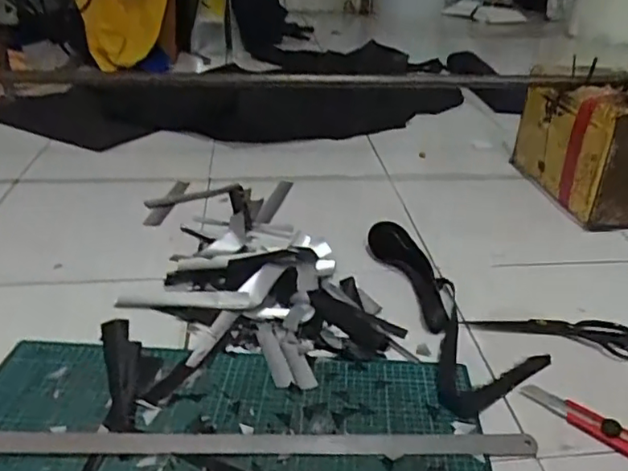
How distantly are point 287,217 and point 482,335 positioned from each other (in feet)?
1.823

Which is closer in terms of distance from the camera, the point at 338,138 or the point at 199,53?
the point at 338,138

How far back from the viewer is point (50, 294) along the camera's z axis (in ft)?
2.949

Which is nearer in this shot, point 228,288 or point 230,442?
point 230,442

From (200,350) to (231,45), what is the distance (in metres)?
2.039

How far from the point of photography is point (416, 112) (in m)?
1.695

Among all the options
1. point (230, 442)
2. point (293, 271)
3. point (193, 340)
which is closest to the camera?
point (230, 442)

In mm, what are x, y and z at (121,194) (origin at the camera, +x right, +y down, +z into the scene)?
(-392, -83, 1219)

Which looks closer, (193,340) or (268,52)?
(193,340)

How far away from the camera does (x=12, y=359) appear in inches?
30.66

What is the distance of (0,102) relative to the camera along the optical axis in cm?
180.1

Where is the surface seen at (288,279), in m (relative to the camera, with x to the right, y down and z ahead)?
(-0.039, 0.066, 0.890)

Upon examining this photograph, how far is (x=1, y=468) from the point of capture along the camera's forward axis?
628mm

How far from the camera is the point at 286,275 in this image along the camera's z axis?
89.3 centimetres

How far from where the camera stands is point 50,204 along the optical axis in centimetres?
122.5

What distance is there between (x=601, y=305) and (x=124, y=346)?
2.308 ft

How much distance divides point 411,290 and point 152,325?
1.276ft

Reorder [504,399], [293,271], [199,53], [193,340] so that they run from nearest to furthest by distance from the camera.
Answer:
[504,399] → [193,340] → [293,271] → [199,53]

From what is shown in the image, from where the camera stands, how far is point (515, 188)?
1.262 meters

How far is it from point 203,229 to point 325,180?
1.081 ft

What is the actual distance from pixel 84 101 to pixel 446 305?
1.355 meters

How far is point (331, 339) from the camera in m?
0.815

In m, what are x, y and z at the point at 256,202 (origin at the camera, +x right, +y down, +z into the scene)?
(-0.122, -0.069, 1.256)
